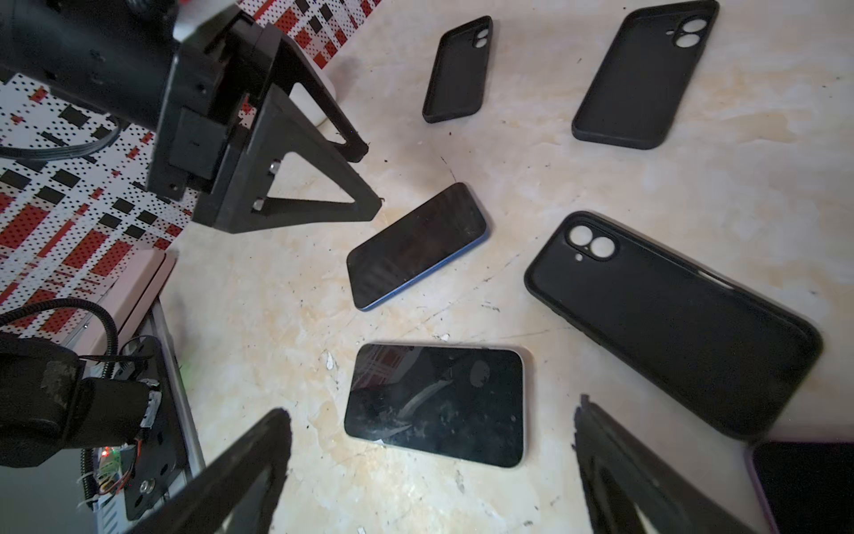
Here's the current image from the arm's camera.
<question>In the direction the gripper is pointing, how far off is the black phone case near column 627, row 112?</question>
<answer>Approx. 225 millimeters</answer>
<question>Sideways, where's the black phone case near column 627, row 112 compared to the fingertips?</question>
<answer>Right 174 millimeters</answer>
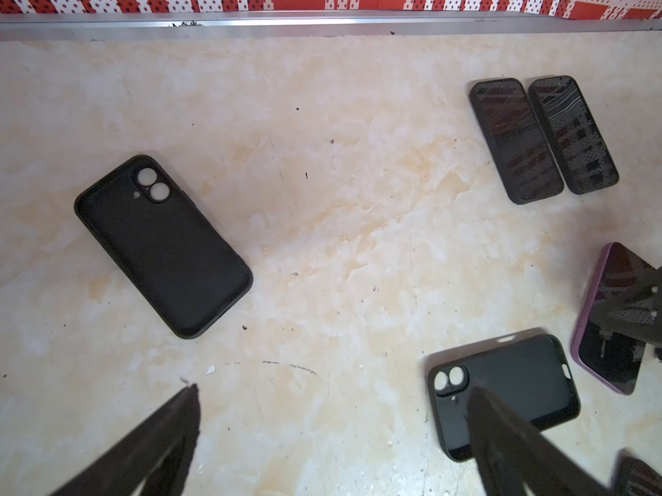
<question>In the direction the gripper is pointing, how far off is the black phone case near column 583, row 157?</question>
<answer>Approx. 291 millimeters</answer>
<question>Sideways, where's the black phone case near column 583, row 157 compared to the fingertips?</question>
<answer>Right 313 millimeters</answer>
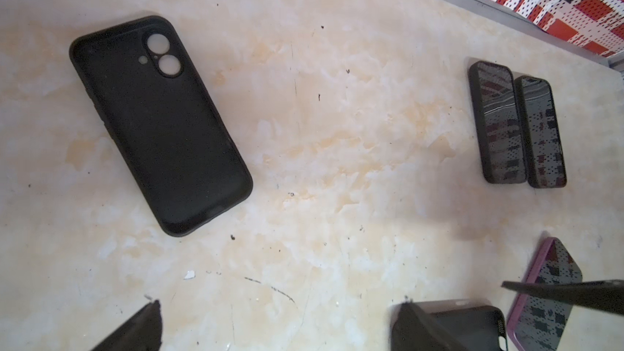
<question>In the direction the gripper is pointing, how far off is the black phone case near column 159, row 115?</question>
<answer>Approx. 129 millimeters</answer>
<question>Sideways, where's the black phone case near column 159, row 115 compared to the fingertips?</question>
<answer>Left 90 millimeters</answer>
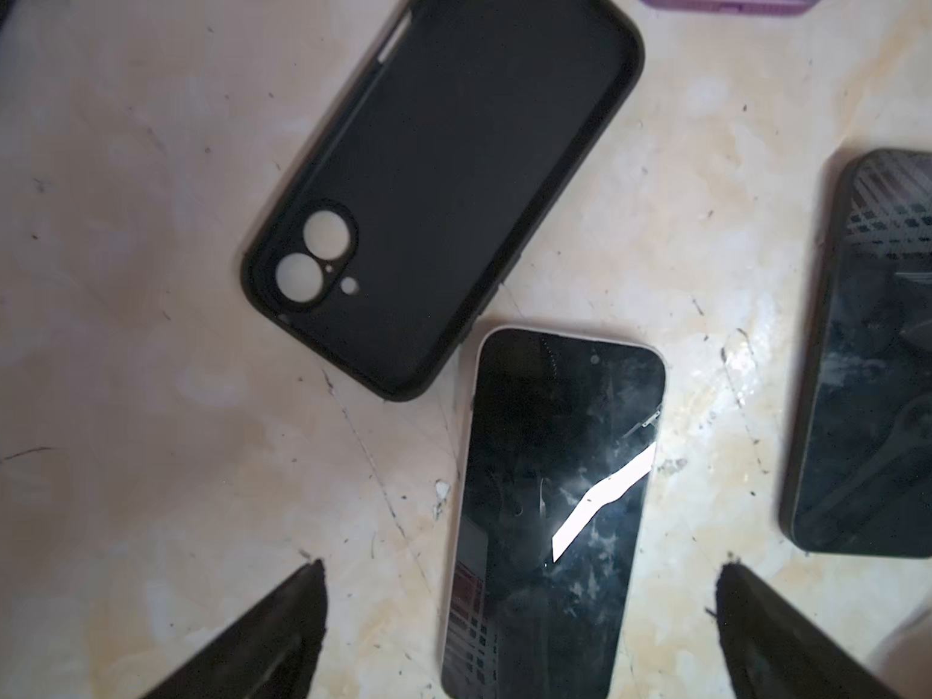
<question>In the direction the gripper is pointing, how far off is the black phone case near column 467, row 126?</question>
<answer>Approx. 103 millimeters</answer>
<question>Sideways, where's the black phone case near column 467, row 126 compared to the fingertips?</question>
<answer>Left 17 millimeters</answer>
